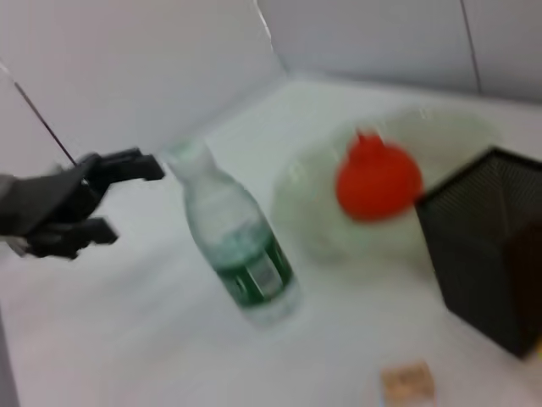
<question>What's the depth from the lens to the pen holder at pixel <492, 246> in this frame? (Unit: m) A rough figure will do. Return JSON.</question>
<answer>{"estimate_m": 0.29}</answer>
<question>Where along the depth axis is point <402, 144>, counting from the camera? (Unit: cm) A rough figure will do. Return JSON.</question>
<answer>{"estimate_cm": 55}</answer>
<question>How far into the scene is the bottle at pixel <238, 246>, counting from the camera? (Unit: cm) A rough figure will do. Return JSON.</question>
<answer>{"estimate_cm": 40}</answer>
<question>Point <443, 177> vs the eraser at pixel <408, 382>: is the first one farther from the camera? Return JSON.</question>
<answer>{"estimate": true}</answer>
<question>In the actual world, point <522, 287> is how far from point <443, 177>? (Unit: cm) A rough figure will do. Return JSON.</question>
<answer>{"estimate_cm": 21}</answer>
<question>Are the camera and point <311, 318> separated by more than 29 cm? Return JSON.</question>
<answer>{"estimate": true}</answer>
